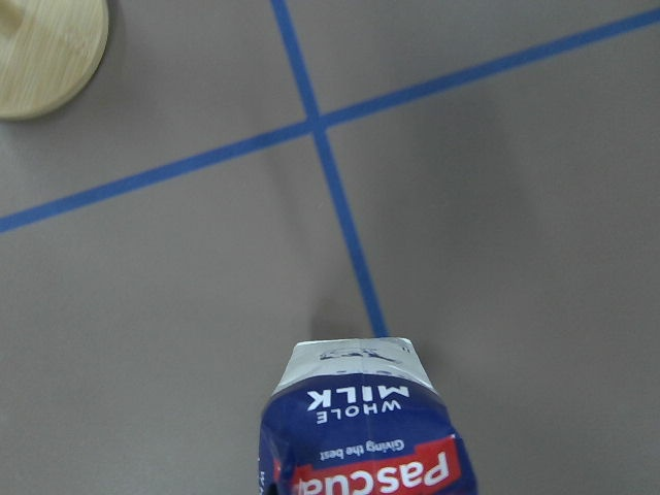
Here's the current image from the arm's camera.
**Question:** Need depth of the surface at (510, 160) from the camera.
**Answer:** 347 mm

**Question:** Need depth of the surface at (563, 312) from the camera.
**Answer:** 347 mm

**Question:** Need depth of the surface at (72, 303) from the camera.
**Answer:** 333 mm

**Question:** Need depth of the surface at (482, 255) from the camera.
**Answer:** 345 mm

**Question:** Need depth of the surface at (202, 178) from the camera.
**Answer:** 338 mm

**Question:** Need depth of the surface at (607, 72) from the camera.
**Answer:** 350 mm

**Question:** Could you estimate how far the surface at (6, 299) is from the camera?
**Answer:** 331 mm

**Question:** So how far is the surface at (607, 72) from the surface at (510, 160)?
**Answer:** 98 mm

